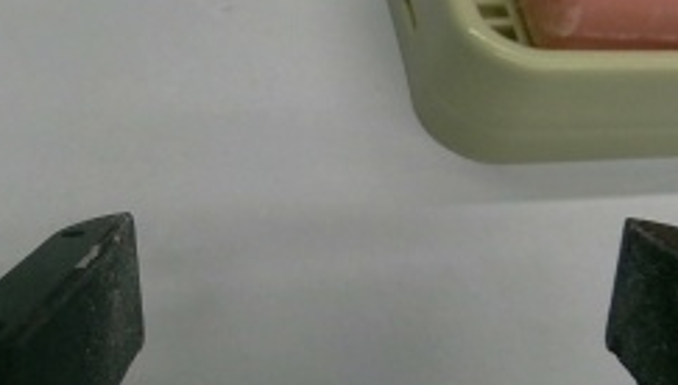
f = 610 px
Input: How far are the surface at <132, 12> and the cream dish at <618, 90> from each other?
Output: 13.1 cm
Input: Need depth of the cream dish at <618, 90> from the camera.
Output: 14.4 cm
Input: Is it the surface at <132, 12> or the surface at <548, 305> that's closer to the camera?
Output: the surface at <548, 305>
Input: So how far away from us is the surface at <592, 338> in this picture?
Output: 13.8 cm
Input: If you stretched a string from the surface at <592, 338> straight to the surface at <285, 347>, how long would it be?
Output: 6.9 cm
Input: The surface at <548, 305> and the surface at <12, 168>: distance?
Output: 13.1 cm
